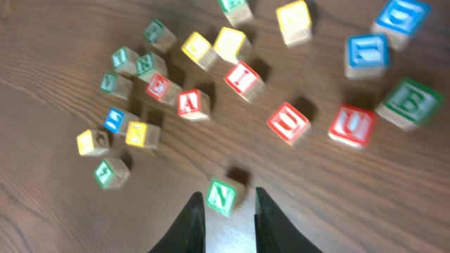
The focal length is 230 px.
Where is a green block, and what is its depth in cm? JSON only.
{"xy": [413, 100], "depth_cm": 18.8}
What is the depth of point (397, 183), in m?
0.21
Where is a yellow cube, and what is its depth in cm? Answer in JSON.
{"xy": [232, 45], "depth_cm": 26.4}
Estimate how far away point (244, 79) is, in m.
0.25
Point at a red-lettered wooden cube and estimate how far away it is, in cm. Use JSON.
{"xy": [290, 124], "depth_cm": 22.5}
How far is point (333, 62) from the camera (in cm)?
24.6
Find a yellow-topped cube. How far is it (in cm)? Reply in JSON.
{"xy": [197, 49], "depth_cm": 28.3}
